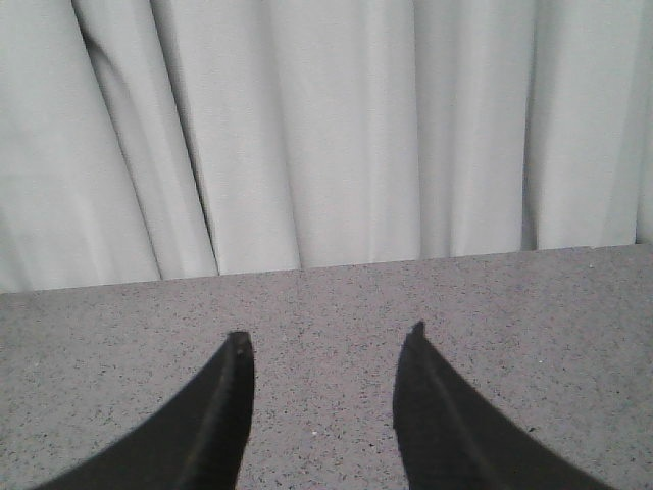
Operator: Tell me how far it is between point (x=374, y=443) and point (x=330, y=442).
[A] 3.7 cm
[B] 2.4 cm
Robot: A
Operator: Which is farther out, point (x=330, y=442) or point (x=612, y=334)?
[A] point (x=330, y=442)
[B] point (x=612, y=334)
Robot: B
Operator: Is point (x=401, y=439) nearer the camera than point (x=374, y=443) is?
[A] No
[B] Yes
Robot: B
Operator: How far from the camera would you say point (x=410, y=408) is?
[A] 4.7 cm
[B] 9.9 cm
Robot: B
Operator: camera to point (x=281, y=212) distance pls
[A] 38.4 cm
[B] 99.3 cm
[C] 159.7 cm
[D] 61.7 cm
Robot: D
Operator: How far from the camera would you say point (x=495, y=83) is?
[A] 56.3 cm
[B] 25.1 cm
[C] 37.6 cm
[D] 84.4 cm
Robot: A
